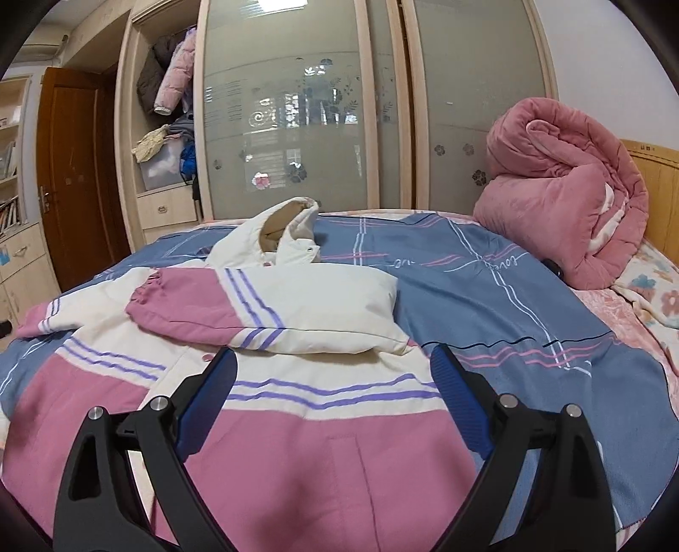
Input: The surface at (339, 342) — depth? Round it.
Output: about 27 cm
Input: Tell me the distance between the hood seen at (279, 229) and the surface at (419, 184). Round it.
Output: about 74 cm
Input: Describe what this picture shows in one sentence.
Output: A robot gripper reaches toward a pink and white jacket spread on a bed with a blue cover, with a wardrobe, a rolled pink quilt and a wooden door behind it.
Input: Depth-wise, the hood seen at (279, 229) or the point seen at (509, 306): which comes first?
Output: the point seen at (509, 306)
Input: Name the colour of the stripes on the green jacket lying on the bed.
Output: The jacket is pink and white, not green; its stripes are purple-blue.
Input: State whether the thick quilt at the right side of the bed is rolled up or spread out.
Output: It is rolled up.
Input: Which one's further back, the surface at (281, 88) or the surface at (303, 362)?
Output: the surface at (281, 88)
